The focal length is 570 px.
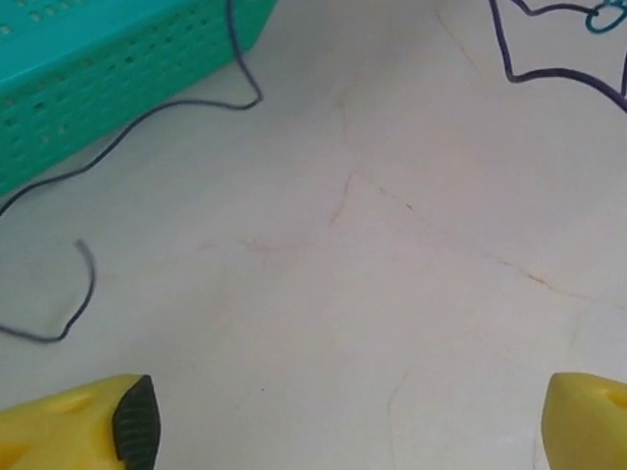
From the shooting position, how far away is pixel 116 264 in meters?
0.255

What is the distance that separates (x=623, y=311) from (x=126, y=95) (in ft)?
0.876

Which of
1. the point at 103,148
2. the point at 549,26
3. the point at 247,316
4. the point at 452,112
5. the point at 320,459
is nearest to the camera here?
the point at 320,459

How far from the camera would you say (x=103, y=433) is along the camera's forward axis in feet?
0.265

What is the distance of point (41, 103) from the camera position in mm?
220

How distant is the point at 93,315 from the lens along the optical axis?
0.243 meters

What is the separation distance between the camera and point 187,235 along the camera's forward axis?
10.57 inches

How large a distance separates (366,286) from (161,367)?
0.097 metres

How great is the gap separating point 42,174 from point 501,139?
24.9cm

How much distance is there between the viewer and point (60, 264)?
251 mm

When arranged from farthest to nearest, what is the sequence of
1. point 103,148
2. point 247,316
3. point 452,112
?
point 452,112 > point 103,148 > point 247,316

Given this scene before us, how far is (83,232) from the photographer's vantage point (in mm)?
260

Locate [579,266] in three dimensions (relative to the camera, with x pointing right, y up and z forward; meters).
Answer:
(0.141, -0.017, 0.297)

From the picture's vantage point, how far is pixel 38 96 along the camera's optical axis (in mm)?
212

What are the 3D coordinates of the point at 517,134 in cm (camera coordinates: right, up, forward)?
(12.4, 6.1, 33.8)

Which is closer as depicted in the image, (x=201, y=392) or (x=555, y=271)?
(x=201, y=392)

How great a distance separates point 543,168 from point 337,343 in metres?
0.168

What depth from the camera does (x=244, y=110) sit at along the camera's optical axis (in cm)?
31.1

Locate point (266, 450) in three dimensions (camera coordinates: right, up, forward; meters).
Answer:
(-0.018, -0.083, 0.228)

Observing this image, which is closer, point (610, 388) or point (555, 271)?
point (610, 388)

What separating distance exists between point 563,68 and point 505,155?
10.2 cm

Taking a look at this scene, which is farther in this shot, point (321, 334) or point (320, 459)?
point (321, 334)

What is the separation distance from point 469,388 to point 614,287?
105 mm
